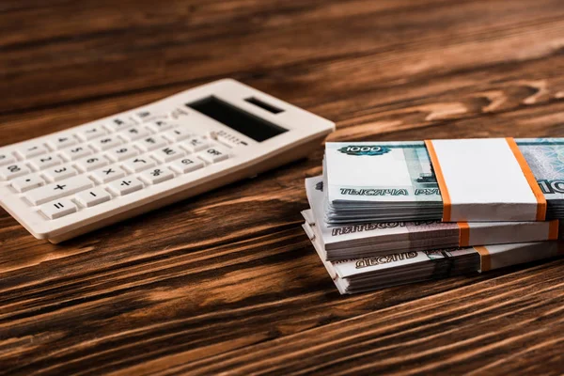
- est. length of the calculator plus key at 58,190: 32 millimeters
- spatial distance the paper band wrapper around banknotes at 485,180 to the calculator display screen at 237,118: 175 millimeters
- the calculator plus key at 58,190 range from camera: 565 millimeters
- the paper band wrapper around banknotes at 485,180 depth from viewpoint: 521 millimeters
